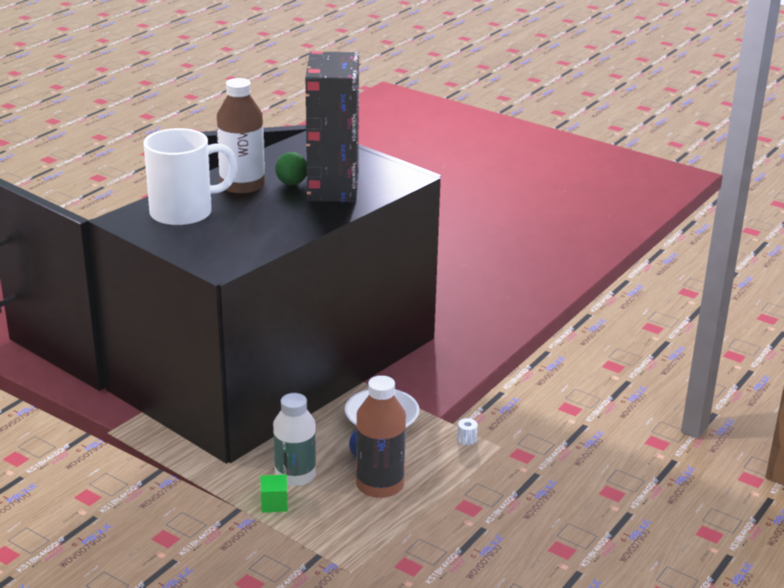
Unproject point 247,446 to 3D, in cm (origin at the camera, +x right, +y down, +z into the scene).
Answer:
(-17.9, 18.9, 164.9)

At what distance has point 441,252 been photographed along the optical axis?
2114mm

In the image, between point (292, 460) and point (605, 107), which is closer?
point (292, 460)

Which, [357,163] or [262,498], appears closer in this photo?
[262,498]

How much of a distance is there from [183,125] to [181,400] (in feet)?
9.86

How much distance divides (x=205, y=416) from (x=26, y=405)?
161.7 cm

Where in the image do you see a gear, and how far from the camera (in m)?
(467, 432), 1.666 m

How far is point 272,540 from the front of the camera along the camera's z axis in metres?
2.72

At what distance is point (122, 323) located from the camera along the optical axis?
5.493 ft

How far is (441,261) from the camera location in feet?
6.85

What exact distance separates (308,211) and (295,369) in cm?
19.9

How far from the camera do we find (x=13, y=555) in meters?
2.67

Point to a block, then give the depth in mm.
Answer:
[273,493], 1543 mm

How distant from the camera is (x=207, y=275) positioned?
1.53 meters

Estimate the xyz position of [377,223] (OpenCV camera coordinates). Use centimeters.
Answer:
(-1.8, -9.0, 169.2)

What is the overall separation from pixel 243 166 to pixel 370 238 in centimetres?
18.7

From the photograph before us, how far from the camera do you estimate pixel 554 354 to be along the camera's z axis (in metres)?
3.34

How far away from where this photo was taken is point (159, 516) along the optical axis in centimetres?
277.7

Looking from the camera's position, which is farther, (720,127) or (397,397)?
(720,127)
